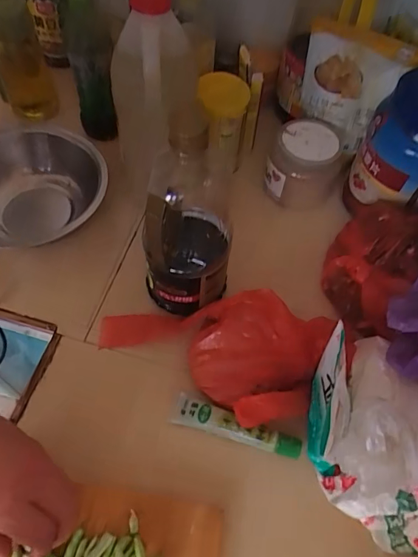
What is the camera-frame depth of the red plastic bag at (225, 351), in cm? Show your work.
Edge pixels: (103, 319), (305, 414)
Actual size across the view ≈ 25.3 cm
Size in pixels = √((305 − 103)² + (414 − 319)²) = 223 px
Focal length ≈ 420 px
Depth = focal length × actual size / size in pixels = 420 × 25.3 / 223 = 47.7 cm
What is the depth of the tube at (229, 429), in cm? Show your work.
Edge pixels: (175, 406), (302, 445)
Actual size across the view ≈ 14.3 cm
Size in pixels = √((302 − 175)² + (445 − 406)²) = 133 px
Depth = focal length × actual size / size in pixels = 420 × 14.3 / 133 = 45.2 cm
